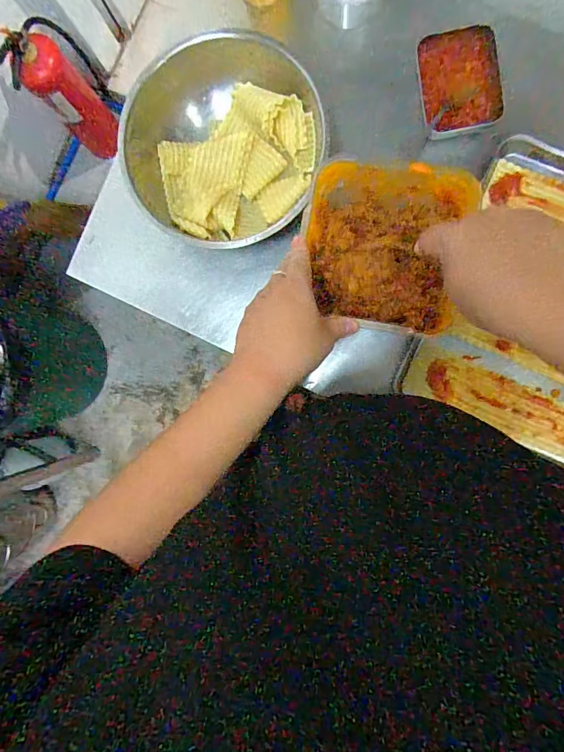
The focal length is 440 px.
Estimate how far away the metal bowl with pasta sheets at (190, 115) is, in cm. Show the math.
Opposite edges: (222, 30), (222, 250)
Real span ≈ 30.0 cm
Span in pixels = 250 − 30 = 220 px
Depth = focal length × real span / span in pixels = 440 × 30.0 / 220 = 60.0 cm
